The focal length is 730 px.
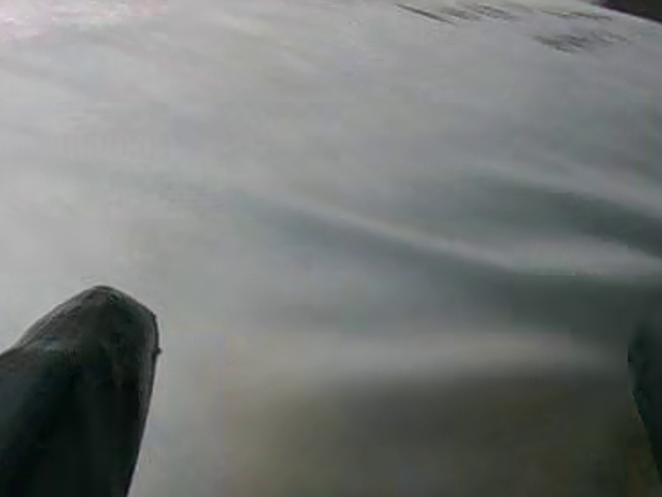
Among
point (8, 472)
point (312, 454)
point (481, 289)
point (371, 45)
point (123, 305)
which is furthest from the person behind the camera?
point (371, 45)

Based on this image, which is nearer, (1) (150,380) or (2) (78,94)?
(1) (150,380)

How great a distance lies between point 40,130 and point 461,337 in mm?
130

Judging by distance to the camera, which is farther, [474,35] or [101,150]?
[474,35]

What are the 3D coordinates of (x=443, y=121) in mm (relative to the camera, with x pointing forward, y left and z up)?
(251, -38, 42)

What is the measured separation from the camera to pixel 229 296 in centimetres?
16.7

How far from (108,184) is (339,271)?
0.06 meters

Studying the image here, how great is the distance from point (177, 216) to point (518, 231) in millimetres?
103

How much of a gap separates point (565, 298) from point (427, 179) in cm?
5.4

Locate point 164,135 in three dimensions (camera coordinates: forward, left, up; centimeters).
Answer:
(21.3, 4.8, 3.2)

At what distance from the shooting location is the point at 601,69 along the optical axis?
31.5cm

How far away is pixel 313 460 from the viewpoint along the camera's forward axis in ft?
0.47

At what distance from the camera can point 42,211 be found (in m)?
0.18

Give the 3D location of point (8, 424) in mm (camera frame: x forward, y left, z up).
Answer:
(65, 29, -16)

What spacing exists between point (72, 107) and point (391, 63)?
0.386 feet

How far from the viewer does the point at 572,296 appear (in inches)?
8.49

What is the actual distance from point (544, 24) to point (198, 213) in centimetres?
23.4

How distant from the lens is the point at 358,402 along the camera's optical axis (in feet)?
0.52

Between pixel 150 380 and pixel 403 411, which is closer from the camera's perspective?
pixel 150 380

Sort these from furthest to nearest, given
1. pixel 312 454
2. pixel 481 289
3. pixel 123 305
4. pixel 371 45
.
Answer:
pixel 371 45 > pixel 481 289 > pixel 312 454 > pixel 123 305

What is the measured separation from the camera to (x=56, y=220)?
177 mm

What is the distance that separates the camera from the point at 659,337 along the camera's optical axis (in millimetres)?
93

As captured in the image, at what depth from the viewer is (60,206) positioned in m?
0.18
